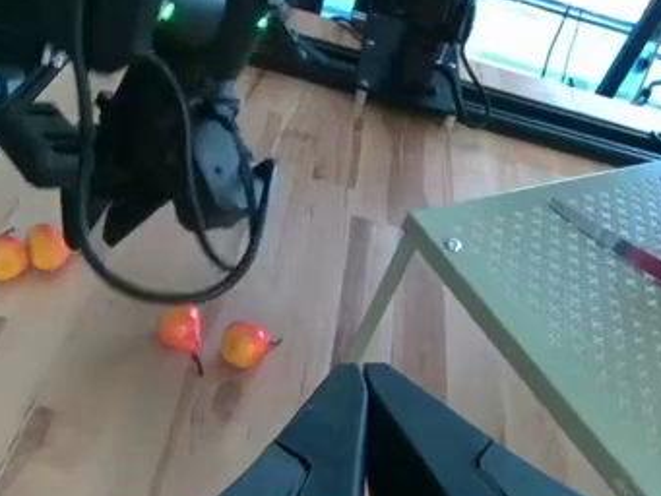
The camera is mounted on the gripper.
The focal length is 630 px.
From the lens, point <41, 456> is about 35.0 cm away.
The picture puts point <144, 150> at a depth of 35.8 cm.
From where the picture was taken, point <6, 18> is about 72.3 cm away.
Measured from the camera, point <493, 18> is 324.7 cm away.
